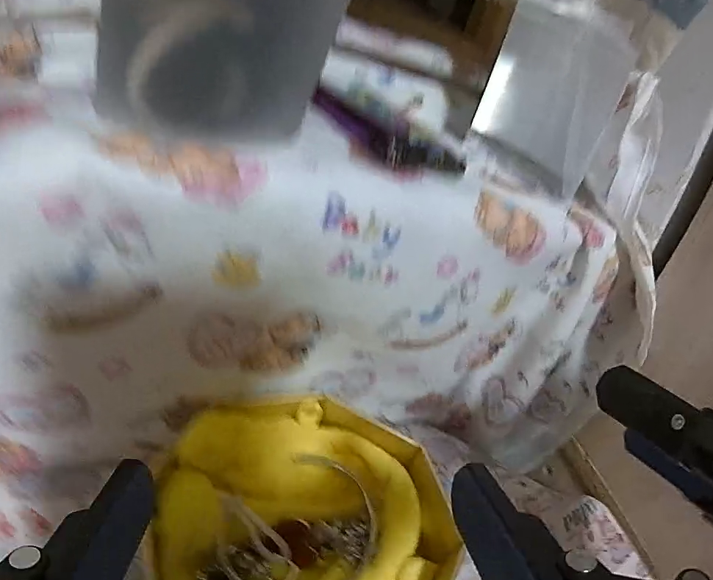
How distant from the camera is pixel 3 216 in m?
0.088

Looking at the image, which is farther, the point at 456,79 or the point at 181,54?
the point at 456,79

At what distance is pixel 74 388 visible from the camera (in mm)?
133

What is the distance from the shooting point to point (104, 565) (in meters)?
0.065

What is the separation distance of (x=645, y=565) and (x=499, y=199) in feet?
0.952

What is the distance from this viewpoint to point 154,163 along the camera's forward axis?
0.108 m

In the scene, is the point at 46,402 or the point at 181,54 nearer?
the point at 181,54

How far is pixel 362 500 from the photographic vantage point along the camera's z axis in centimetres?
17.8

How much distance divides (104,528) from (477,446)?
24.8 cm

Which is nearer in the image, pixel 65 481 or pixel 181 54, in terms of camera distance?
pixel 181 54

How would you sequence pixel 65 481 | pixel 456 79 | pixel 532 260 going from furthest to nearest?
pixel 456 79, pixel 532 260, pixel 65 481

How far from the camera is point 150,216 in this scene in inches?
4.36

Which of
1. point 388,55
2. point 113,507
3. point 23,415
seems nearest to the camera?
point 113,507

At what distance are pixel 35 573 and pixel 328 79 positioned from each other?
22.8 centimetres

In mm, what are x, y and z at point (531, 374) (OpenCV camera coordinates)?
(102, 46, 245)

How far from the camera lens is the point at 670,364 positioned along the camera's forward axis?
0.855 feet

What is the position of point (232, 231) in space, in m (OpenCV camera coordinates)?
(-0.035, -0.017, 0.124)

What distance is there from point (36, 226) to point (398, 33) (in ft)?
0.720

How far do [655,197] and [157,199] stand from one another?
31.9 cm

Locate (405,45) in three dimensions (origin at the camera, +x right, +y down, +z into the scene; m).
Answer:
(0.031, -0.140, 0.231)

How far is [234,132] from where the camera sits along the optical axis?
128 mm

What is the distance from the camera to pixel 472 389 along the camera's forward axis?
27.0 centimetres

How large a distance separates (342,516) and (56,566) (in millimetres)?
132
